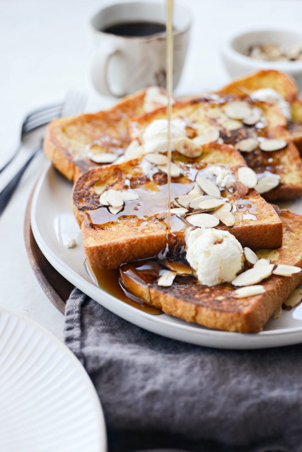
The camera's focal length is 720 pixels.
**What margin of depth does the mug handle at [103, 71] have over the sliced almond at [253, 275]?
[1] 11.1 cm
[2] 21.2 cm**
2

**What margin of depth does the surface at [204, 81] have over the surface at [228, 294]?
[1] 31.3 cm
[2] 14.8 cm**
1

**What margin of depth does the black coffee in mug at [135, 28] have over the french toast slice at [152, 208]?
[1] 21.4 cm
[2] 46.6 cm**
1

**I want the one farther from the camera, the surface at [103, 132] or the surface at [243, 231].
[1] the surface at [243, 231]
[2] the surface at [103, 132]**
2

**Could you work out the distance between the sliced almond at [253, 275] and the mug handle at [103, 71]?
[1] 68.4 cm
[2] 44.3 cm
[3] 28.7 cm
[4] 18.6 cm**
3

